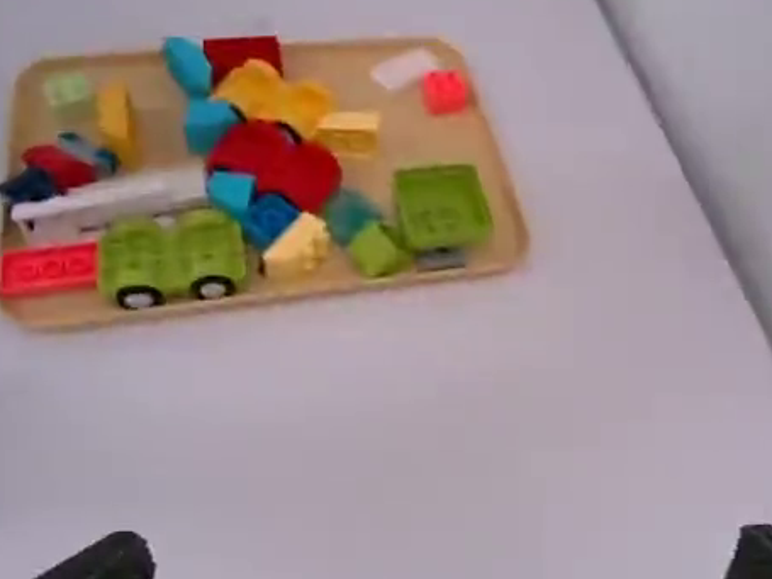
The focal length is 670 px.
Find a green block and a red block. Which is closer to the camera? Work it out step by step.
Green block: pixel (443, 211), depth ≈ 48.5 cm
Red block: pixel (228, 51), depth ≈ 56.4 cm
Depths: 48.5 < 56.4
Closer: green block
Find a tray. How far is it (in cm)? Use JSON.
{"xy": [416, 140], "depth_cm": 56.9}
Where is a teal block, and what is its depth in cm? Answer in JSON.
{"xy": [187, 63], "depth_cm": 53.8}
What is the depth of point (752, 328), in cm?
51.7
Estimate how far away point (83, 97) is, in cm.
52.3
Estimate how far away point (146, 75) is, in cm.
56.9
